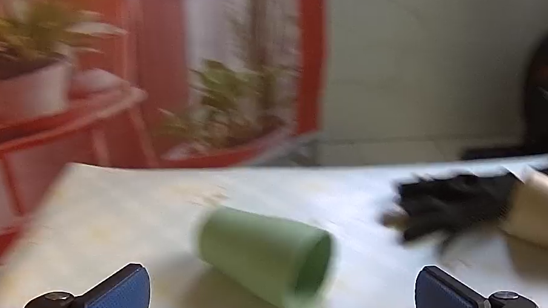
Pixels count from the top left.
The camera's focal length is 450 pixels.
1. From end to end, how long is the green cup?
4.8 inches
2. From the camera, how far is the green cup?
13.2 inches
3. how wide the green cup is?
2.5 inches
